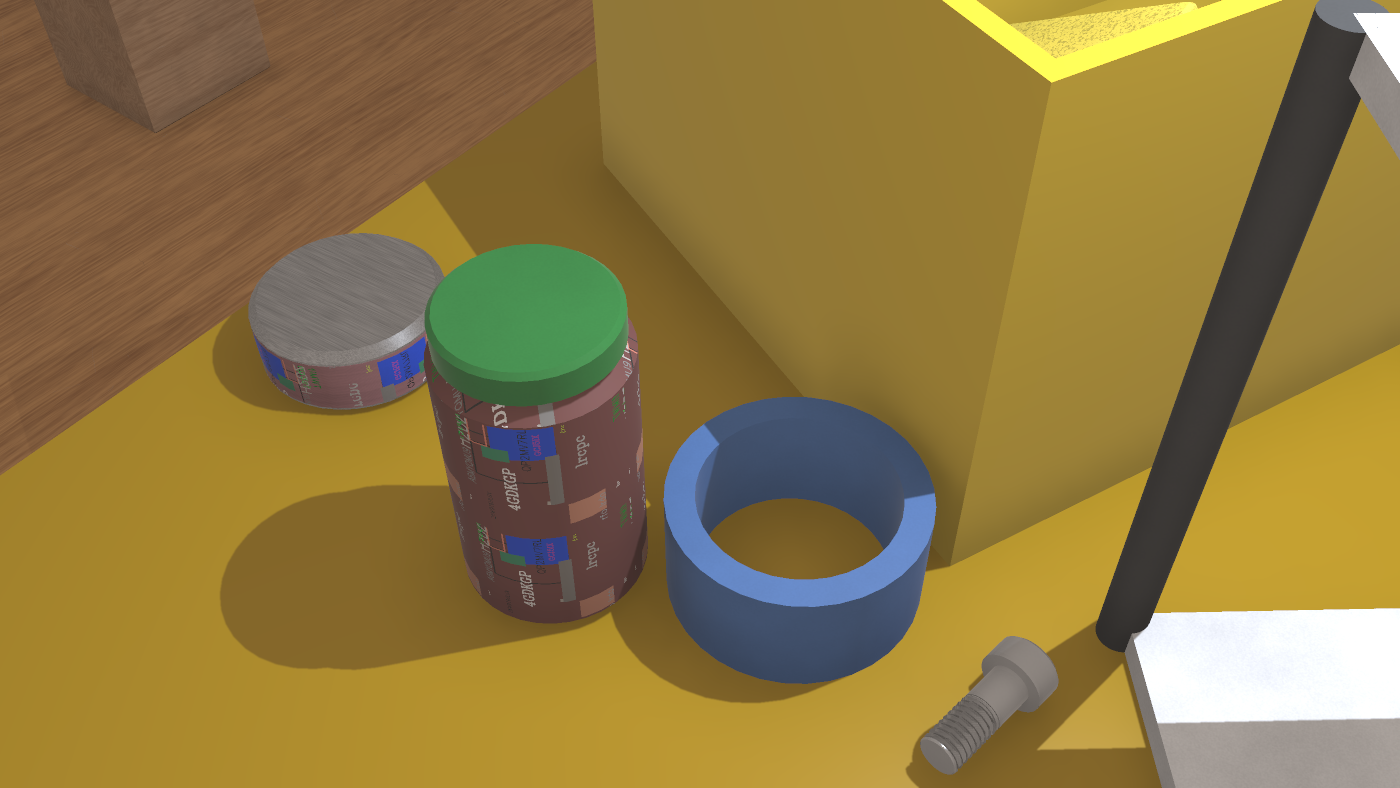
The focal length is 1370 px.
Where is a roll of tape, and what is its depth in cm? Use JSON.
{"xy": [806, 468], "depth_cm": 54.5}
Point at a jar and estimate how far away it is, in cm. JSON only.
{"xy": [540, 429], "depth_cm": 43.4}
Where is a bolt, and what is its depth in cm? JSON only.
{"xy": [991, 702], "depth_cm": 47.0}
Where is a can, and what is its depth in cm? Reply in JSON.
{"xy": [345, 320], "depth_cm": 58.3}
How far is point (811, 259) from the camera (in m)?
0.55
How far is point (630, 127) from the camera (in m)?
0.67
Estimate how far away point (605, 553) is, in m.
0.49
